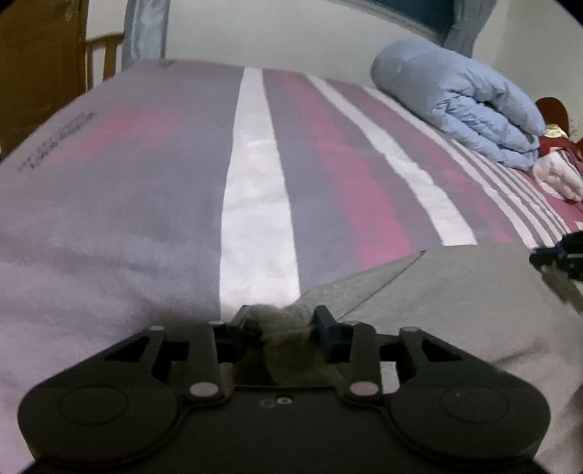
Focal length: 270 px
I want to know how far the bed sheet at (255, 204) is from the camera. I'd say 8.5 inches.
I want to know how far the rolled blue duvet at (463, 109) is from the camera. I'd say 20.7 inches.
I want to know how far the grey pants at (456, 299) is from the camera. I'd say 7.1 inches.
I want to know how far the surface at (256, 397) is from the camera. I'd say 2.3 inches.
